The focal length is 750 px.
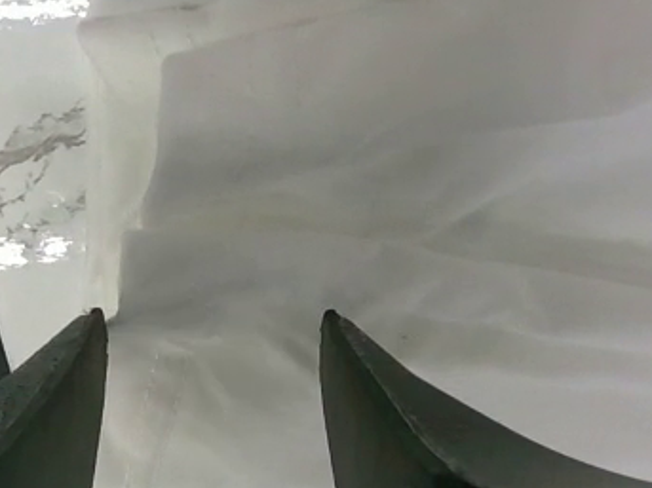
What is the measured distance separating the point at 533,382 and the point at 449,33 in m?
0.096

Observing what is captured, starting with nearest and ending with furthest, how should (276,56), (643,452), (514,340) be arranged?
1. (276,56)
2. (514,340)
3. (643,452)

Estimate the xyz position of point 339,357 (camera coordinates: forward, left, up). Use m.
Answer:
(0.128, -0.002, -0.019)

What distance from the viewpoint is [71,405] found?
11.0 cm

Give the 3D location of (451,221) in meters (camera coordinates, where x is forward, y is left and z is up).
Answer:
(0.168, -0.027, 0.005)

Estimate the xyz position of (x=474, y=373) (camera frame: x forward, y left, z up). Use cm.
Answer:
(19.1, -3.6, -3.2)

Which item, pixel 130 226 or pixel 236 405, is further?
pixel 236 405

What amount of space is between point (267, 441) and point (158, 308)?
0.173ft

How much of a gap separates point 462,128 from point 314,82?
1.28 inches

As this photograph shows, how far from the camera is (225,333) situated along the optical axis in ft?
0.575

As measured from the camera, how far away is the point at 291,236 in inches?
6.51

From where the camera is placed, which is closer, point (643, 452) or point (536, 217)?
point (536, 217)

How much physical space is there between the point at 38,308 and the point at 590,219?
0.128 meters

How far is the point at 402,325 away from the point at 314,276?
25 mm

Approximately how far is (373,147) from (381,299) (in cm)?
3.9

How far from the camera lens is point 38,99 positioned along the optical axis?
142 mm

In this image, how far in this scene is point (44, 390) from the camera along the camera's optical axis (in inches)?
3.88

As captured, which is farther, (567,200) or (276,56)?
(567,200)

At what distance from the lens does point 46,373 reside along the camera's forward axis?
10.6cm

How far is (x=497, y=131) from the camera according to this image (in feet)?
0.514

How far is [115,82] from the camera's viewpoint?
0.142 metres

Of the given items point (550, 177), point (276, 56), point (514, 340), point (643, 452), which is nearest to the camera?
point (276, 56)

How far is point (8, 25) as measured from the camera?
5.24 inches
